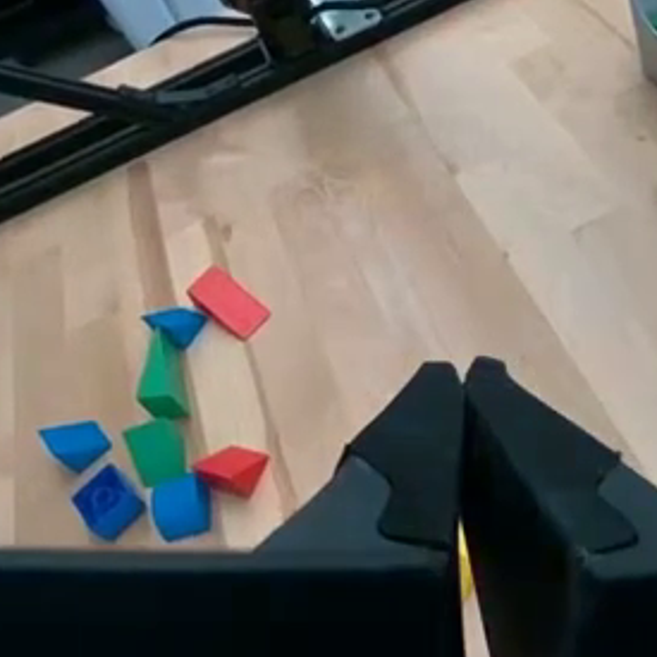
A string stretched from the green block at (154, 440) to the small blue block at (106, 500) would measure 4.5 cm.
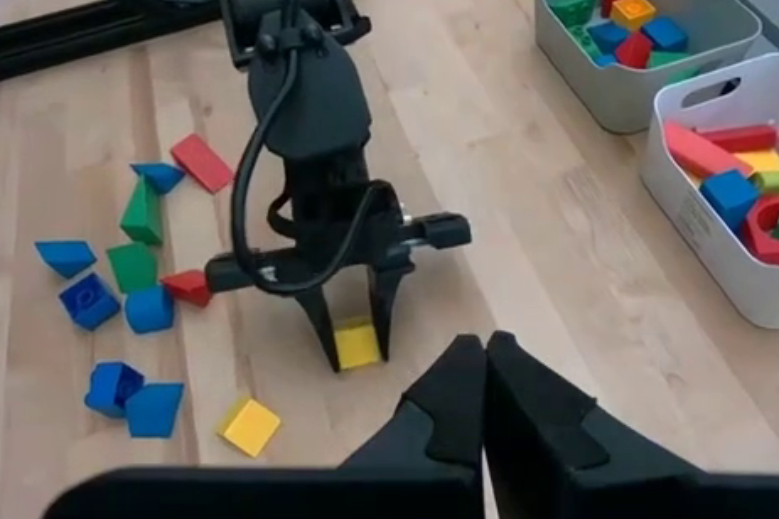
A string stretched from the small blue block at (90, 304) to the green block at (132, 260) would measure 4.6 cm.
